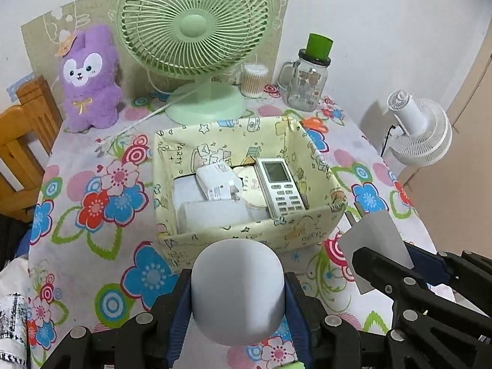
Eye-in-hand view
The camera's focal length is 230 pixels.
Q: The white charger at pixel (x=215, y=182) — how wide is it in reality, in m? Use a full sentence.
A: To fit around the white charger at pixel (x=215, y=182), the fingers should spread 0.049 m.
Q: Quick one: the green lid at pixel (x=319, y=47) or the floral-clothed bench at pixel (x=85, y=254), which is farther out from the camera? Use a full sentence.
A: Between the floral-clothed bench at pixel (x=85, y=254) and the green lid at pixel (x=319, y=47), the more distant from the lens is the green lid.
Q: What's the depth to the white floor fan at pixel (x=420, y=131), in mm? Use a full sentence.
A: From the viewpoint of this photo, the white floor fan at pixel (x=420, y=131) is 559 mm away.
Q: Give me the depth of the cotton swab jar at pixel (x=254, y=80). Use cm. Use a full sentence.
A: The distance between the lens and the cotton swab jar at pixel (x=254, y=80) is 44.8 cm.
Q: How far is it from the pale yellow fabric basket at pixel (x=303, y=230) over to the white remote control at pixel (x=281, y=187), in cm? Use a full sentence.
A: The pale yellow fabric basket at pixel (x=303, y=230) and the white remote control at pixel (x=281, y=187) sit about 8.7 cm from each other.
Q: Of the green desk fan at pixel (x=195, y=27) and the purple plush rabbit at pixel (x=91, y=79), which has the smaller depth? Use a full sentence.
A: Depth-wise, of the green desk fan at pixel (x=195, y=27) and the purple plush rabbit at pixel (x=91, y=79), the nearer is the green desk fan.
